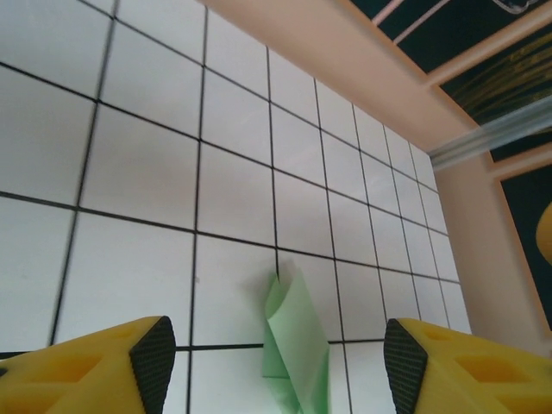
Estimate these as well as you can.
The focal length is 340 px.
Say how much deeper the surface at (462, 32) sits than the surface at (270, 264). 149 millimeters
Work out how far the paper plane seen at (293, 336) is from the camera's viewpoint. 354 millimeters
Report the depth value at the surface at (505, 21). 499 millimeters
